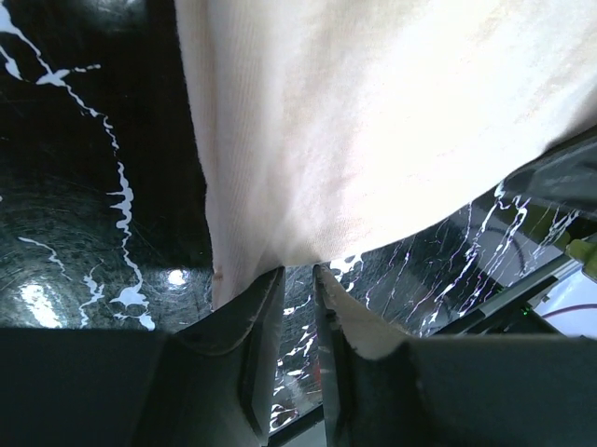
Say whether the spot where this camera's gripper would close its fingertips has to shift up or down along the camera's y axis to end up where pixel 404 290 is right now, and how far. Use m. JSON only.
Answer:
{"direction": "down", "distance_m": 0.023}

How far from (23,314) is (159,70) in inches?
3.03

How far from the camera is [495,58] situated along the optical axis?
128mm

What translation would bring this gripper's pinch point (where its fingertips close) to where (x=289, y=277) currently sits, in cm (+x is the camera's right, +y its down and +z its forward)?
(-0.3, 0.3, 1.0)

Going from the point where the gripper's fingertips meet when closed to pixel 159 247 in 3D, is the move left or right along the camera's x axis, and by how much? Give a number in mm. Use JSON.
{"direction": "left", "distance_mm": 41}

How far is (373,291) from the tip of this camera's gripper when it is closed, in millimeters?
85

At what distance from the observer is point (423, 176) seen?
0.492 ft

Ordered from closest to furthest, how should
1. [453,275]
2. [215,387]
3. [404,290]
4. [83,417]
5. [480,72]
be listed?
1. [83,417]
2. [215,387]
3. [480,72]
4. [404,290]
5. [453,275]

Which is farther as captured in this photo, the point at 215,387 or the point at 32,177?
the point at 32,177

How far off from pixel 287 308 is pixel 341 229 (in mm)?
53

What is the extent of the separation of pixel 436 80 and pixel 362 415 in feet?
0.349

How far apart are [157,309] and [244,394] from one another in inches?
2.62

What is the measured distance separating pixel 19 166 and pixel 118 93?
27mm

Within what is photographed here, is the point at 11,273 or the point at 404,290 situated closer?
the point at 11,273

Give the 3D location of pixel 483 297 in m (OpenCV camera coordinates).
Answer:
(0.191, 0.074, 0.376)

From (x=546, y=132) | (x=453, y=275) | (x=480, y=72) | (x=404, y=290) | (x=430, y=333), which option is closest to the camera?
(x=480, y=72)

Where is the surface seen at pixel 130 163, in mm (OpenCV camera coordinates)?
(-43, -16, 91)

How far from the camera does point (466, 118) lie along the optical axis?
0.141 meters

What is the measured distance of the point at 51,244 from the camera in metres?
0.093

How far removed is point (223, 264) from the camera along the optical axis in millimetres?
127

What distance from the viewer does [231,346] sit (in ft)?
0.219

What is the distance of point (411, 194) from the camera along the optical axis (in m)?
0.153

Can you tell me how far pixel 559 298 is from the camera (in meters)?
0.585

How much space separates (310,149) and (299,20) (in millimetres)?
38

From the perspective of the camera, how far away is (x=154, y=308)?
4.98 inches

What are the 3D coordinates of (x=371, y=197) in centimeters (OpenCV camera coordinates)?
(2.8, -1.1, 14.2)

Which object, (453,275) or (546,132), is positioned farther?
(453,275)
